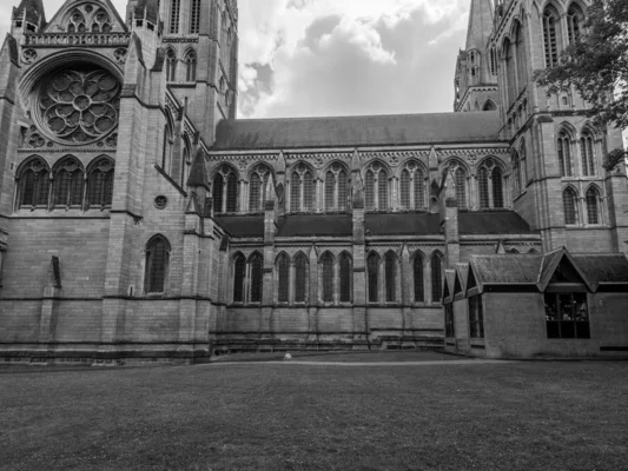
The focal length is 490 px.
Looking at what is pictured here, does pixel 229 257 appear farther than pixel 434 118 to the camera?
No

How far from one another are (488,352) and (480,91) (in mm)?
42887

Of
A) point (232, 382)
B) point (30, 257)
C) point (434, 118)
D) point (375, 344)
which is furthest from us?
point (434, 118)

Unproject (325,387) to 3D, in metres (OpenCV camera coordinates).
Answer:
(0.33, 4.24, 13.59)

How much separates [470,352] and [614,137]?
23.8 meters

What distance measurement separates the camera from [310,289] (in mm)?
36352

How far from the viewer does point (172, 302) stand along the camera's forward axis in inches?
1085

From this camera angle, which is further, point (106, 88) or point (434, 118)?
point (434, 118)

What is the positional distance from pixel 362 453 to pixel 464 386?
6742 millimetres

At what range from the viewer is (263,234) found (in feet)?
124

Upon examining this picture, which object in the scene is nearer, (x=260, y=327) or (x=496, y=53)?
(x=260, y=327)

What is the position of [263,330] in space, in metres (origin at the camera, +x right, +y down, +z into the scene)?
(-3.65, 6.85, 35.41)

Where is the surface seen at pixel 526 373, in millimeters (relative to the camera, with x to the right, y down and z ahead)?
(7012, 4577, 16078)

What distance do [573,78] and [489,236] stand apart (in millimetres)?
18694

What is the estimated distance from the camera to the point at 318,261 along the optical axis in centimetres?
3694

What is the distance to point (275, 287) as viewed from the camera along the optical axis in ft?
120

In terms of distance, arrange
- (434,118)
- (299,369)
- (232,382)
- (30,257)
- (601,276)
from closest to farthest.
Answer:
(232,382), (299,369), (601,276), (30,257), (434,118)

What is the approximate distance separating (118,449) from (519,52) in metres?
44.9

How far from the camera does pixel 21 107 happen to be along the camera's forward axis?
30414mm

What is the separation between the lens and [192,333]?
2700cm

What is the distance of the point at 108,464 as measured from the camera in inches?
285

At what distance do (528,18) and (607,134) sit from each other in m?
11.5

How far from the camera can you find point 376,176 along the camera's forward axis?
43075mm
